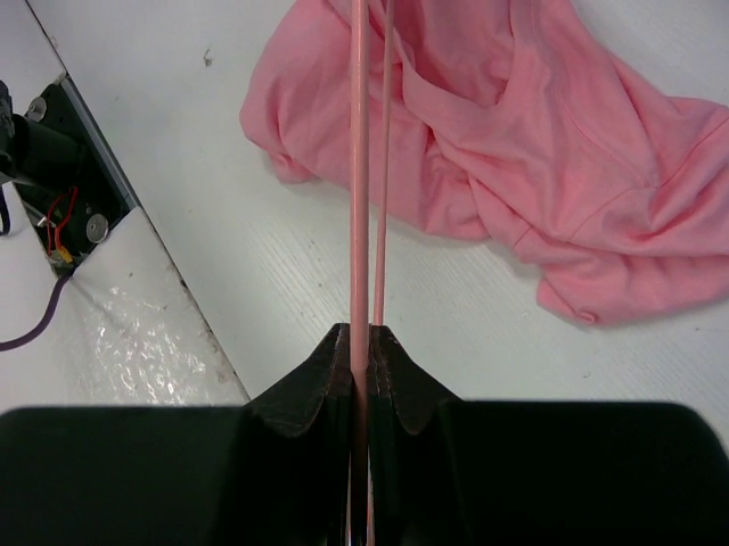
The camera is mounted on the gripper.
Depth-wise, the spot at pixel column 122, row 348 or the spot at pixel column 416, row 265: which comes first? The spot at pixel column 416, row 265
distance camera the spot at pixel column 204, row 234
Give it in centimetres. 40.5 cm
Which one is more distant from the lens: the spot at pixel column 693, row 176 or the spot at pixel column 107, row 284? The spot at pixel column 107, row 284
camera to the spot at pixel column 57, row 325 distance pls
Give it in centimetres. 46.3 cm
